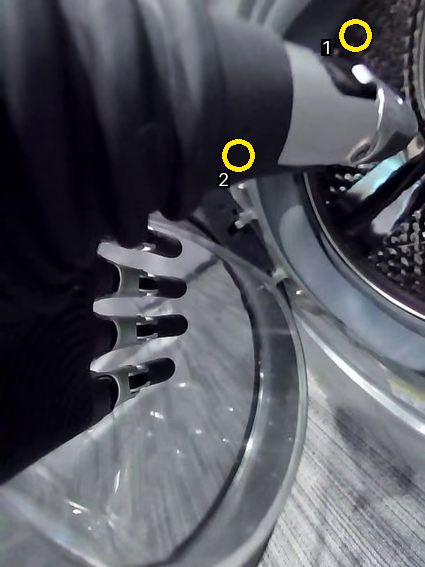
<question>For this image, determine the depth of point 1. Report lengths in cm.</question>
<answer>15.6 centimeters</answer>
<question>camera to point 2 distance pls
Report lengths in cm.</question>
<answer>6.4 centimeters</answer>
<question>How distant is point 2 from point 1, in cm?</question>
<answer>16.3 centimeters</answer>
